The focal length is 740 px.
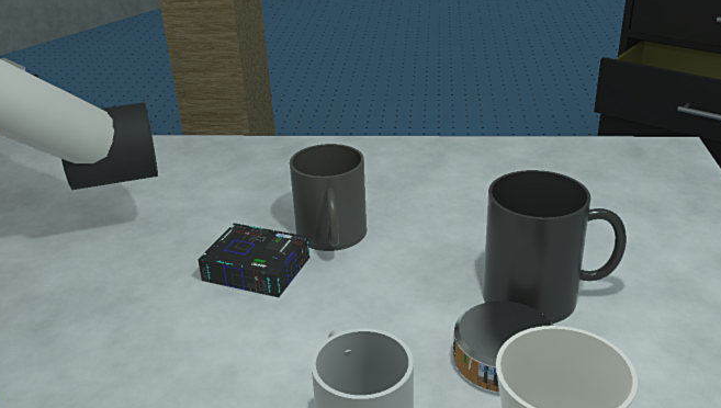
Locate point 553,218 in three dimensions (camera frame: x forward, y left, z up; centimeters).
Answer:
(61.6, -16.0, -1.2)

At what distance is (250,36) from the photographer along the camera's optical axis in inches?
98.37

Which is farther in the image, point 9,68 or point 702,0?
point 702,0

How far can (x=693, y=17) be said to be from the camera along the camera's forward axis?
171.6 cm

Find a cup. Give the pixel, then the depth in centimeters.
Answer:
[563, 388], 55.3 centimeters

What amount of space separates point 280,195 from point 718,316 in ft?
1.603

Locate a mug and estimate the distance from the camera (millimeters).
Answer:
(329, 195), 736 millimeters

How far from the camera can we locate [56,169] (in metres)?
0.983

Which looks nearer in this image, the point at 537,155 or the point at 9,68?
the point at 9,68

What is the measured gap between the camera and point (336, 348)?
1.700ft

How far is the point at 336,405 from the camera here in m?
0.471

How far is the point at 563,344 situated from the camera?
541 mm

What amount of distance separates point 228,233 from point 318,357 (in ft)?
0.998

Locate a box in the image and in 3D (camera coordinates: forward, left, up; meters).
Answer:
(255,259), at (0.732, 0.104, -0.055)

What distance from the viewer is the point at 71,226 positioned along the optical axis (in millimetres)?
854

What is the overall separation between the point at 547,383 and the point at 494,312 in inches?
3.76

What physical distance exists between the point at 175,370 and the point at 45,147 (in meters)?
0.242

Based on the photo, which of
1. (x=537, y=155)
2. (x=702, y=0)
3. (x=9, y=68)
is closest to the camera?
(x=9, y=68)

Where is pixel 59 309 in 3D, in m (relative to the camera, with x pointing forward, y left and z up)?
(0.719, 0.293, -0.103)

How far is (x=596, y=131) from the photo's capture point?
2.830m
